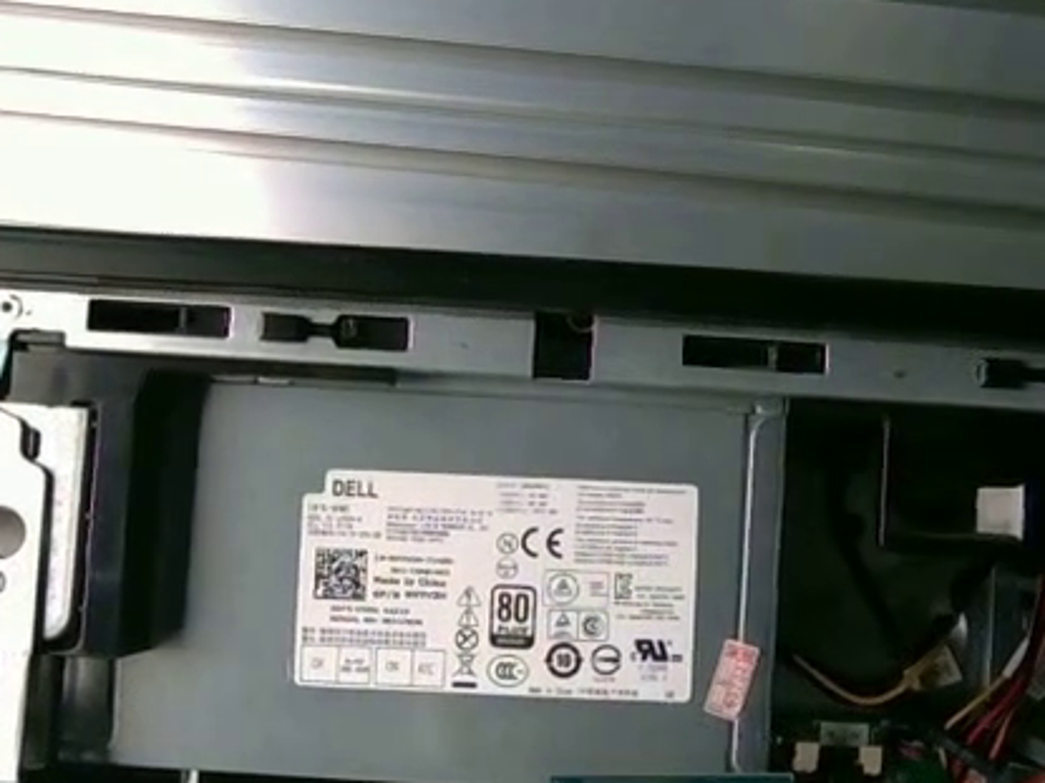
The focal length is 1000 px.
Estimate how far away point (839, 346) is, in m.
0.187
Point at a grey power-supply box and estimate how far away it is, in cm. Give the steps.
Position in the image: (477, 587)
Endpoints: (193, 567), (771, 600)
Size in the image = √((771 - 193)² + (600 - 567)²) = 579 px
Actual size ≈ 11.3 cm
Distance from the camera = focal length × actual size / size in the image = 1000 × 11.3 / 579 = 19.5 cm
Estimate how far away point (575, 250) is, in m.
0.354
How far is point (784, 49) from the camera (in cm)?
35.7
